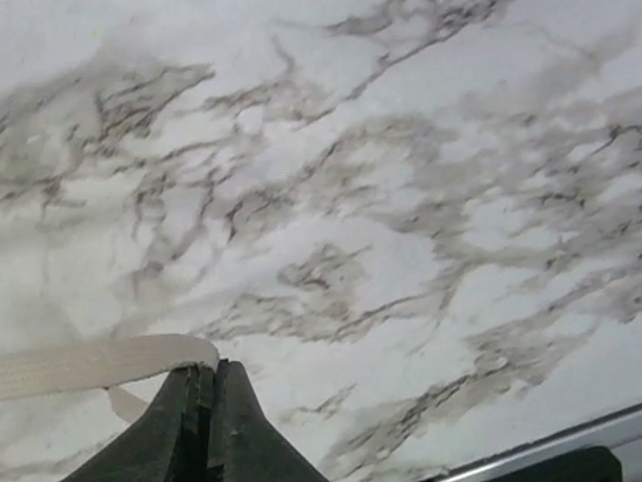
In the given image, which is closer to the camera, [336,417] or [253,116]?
[253,116]

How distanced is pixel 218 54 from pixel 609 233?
17.3 cm

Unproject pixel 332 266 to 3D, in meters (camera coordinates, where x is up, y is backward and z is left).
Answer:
(-0.010, -0.267, -0.004)

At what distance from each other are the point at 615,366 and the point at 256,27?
0.221m

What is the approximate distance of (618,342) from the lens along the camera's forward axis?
0.318 m

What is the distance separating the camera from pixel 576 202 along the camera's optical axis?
0.282m

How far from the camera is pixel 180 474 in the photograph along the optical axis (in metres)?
0.084

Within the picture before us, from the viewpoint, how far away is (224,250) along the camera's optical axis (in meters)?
0.253

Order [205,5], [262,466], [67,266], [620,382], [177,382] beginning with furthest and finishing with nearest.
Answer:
1. [620,382]
2. [67,266]
3. [205,5]
4. [177,382]
5. [262,466]

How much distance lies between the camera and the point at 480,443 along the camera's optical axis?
1.060 feet

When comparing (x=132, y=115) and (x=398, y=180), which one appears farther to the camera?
(x=398, y=180)

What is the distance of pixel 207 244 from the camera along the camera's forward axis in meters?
0.250

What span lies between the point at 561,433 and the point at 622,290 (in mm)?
76

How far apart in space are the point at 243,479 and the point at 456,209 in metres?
0.203

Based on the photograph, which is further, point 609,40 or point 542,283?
point 542,283

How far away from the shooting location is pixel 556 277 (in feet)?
0.968

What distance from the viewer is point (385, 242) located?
268mm

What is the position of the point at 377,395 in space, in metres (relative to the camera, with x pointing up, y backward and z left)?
(-0.066, -0.297, -0.023)

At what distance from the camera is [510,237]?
28.2 cm

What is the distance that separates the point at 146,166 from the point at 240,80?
1.68 inches

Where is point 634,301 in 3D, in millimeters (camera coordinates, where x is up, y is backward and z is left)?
(-26, -310, -133)

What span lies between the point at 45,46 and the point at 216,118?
0.193ft

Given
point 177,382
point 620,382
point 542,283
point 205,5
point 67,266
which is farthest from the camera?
point 620,382
